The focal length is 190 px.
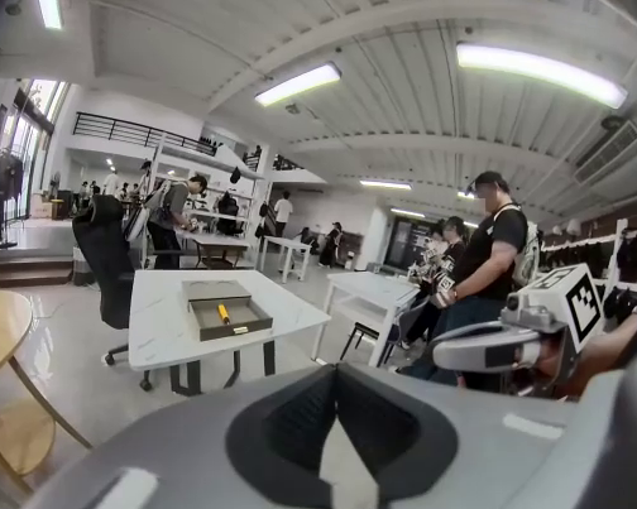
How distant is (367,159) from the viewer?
12.798ft

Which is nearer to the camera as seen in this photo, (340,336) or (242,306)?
(242,306)

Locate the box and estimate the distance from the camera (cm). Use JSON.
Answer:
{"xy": [224, 313], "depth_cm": 57.7}

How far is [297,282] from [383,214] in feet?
10.60

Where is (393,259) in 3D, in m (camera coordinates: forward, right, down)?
(5.414, 2.243, 0.130)

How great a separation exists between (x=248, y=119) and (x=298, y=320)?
398.6 cm

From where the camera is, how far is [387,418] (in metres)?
0.06

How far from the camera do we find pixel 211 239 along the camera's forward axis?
2624mm

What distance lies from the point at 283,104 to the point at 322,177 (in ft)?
8.56

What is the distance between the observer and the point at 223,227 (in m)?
3.79

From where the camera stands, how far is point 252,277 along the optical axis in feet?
3.56

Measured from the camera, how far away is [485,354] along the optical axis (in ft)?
0.38

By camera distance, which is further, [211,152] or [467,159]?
[211,152]

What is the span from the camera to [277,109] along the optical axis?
2757 millimetres

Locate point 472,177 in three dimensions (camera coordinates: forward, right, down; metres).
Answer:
(2.958, 2.952, -1.575)

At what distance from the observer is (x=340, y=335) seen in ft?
6.75

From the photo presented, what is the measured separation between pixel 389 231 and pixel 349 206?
1.44m

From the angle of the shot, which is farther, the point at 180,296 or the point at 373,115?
the point at 373,115
